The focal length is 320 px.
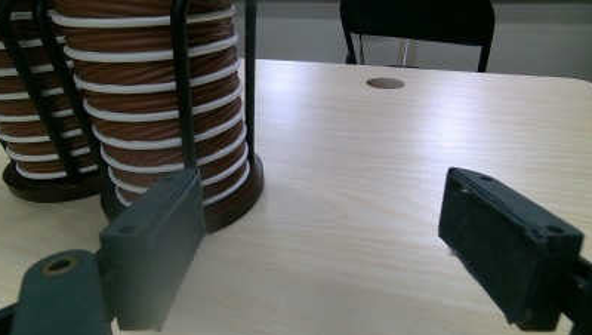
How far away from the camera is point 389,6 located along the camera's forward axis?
924 mm

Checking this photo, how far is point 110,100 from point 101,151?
0.148ft

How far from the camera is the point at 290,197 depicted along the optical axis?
220mm

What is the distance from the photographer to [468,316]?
5.64 inches

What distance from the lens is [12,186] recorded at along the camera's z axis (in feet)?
0.724

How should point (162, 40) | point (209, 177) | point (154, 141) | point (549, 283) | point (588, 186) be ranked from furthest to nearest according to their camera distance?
1. point (588, 186)
2. point (209, 177)
3. point (154, 141)
4. point (162, 40)
5. point (549, 283)

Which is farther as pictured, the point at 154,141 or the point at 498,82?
the point at 498,82

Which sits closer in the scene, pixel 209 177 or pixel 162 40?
pixel 162 40

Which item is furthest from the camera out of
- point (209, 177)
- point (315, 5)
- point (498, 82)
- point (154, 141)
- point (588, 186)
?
point (315, 5)

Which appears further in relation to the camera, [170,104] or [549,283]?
[170,104]

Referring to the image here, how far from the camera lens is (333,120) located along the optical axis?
32.6 centimetres

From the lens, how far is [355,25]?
104.0 cm

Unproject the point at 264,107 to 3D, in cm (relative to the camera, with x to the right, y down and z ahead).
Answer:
(-3.6, -6.7, 36.2)

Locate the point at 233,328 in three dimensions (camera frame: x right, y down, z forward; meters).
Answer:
(-0.028, 0.070, 0.141)

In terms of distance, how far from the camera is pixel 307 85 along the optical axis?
0.427 metres

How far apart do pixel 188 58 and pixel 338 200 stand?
0.126 m

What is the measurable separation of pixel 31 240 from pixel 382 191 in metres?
0.221

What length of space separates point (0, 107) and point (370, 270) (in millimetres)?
240

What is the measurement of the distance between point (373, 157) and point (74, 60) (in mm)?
207

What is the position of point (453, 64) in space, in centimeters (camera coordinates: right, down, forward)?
(70.3, -45.9, 142.8)

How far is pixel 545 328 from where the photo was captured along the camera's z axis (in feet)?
0.225

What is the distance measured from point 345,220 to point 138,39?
5.74 inches

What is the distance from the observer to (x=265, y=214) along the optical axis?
0.673 feet
